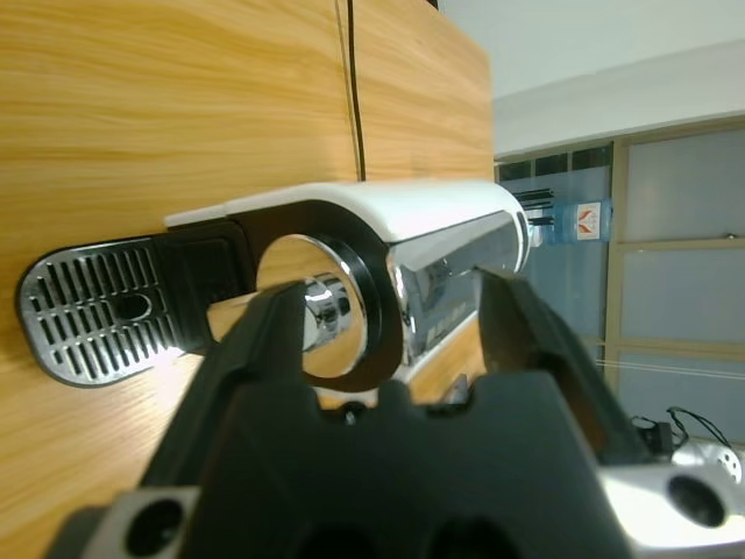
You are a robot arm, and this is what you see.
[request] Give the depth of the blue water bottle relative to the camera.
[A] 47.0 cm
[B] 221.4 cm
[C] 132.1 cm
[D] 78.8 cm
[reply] B
